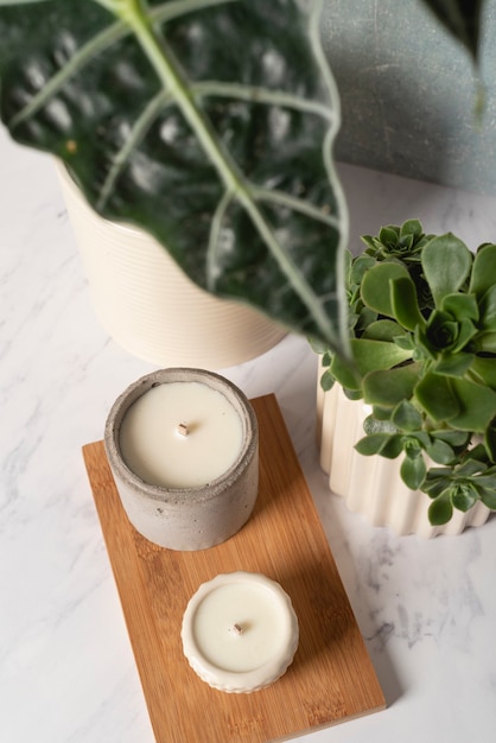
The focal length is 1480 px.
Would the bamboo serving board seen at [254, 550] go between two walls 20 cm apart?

Yes.

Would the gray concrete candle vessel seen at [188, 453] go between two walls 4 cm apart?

No.

